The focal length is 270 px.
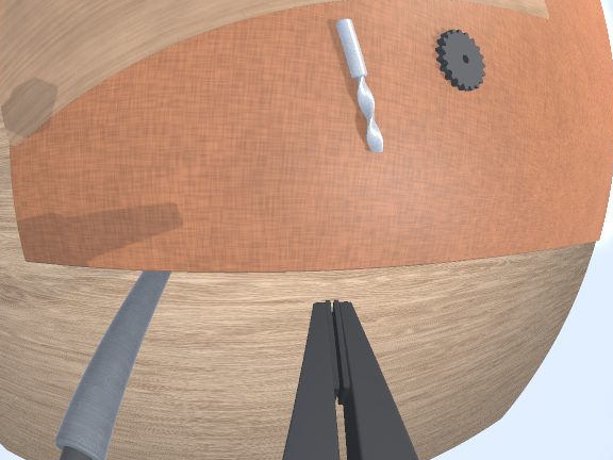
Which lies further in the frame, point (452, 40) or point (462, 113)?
point (462, 113)

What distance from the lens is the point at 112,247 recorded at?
0.156 metres

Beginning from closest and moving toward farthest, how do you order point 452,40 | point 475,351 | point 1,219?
point 452,40
point 1,219
point 475,351

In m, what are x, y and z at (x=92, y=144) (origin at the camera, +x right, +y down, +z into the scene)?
(-0.142, -0.056, 0.131)

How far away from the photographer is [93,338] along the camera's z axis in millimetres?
1019

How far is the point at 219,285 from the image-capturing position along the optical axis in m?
1.092

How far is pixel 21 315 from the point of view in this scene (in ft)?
2.829

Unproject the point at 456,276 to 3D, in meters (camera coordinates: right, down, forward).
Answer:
(0.902, 0.283, 1.432)

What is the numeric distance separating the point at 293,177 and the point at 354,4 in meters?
0.136

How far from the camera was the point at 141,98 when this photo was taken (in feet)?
0.433

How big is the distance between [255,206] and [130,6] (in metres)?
0.170

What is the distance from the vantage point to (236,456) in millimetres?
1607

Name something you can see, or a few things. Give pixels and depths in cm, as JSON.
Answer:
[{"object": "gear", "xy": [453, 58], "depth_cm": 16.1}]

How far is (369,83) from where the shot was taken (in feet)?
0.536

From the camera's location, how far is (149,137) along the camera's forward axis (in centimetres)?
14.2

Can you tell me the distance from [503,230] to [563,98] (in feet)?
0.757

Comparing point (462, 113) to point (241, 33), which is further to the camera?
point (462, 113)

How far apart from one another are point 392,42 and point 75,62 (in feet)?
0.747
